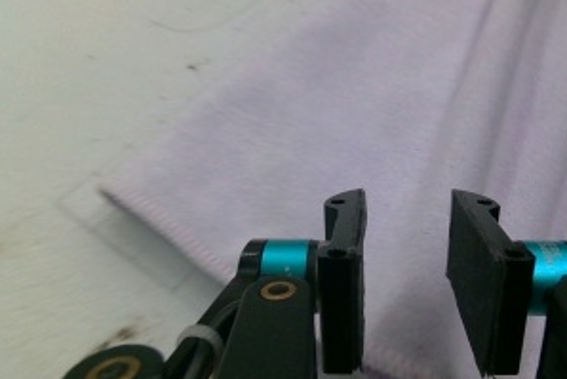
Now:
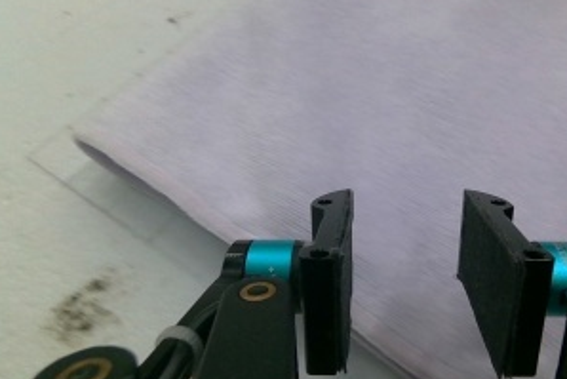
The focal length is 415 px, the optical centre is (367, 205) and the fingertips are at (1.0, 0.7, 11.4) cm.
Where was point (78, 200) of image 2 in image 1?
[105, 247]
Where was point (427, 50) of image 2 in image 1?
[410, 101]
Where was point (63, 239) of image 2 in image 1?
[92, 285]
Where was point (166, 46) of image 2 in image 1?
[186, 93]
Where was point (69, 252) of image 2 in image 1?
[98, 299]
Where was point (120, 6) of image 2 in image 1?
[142, 51]
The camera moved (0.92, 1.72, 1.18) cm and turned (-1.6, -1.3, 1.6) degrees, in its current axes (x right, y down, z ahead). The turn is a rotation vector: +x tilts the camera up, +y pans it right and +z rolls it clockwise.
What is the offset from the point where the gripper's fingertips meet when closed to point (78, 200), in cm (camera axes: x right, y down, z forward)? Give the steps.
Same point in image 1: (105, 247)
Lens distortion: small
With the camera's turn undone = (105, 247) rotated by (1.6, 1.3, -1.6) degrees = (120, 242)
Disparity in x = 120 - 78 = 42 px
Pixels from centre = 120 - 367 = -247 px
Depth = (focal length * move right - pixels from centre * move ahead) / disparity = (415 * 0.92 - (-247) * 1.18) / 42 = (381.8 - (-291.46)) / 42 = 673.26 / 42 = 16.0 cm
Right of the camera ~ -11.3 cm
Down from the camera ~ -0.2 cm
From the fingertips = (right, down, depth) - fingertips = (-11.3, -0.2, 16.0) - (1.0, 0.7, 11.4) = (-12.3, -0.9, 4.6) cm
Between the fingers? no
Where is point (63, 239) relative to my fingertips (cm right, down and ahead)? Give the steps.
Same point in image 1: (92, 285)
Lens distortion: small
With the camera's turn undone = (92, 285) rotated by (1.6, 1.3, -1.6) degrees = (109, 279)
Disparity in x = 109 - 63 = 46 px
Pixels from centre = 109 - 367 = -258 px
Depth = (focal length * move right - pixels from centre * move ahead) / disparity = (415 * 0.92 - (-258) * 1.18) / 46 = (381.8 - (-304.44)) / 46 = 686.24 / 46 = 14.9 cm
Right of the camera ~ -11.1 cm
Down from the camera ~ 1.2 cm
From the fingertips = (right, down, depth) - fingertips = (-11.1, 1.2, 14.9) - (1.0, 0.7, 11.4) = (-12.1, 0.5, 3.5) cm
Between the fingers? no
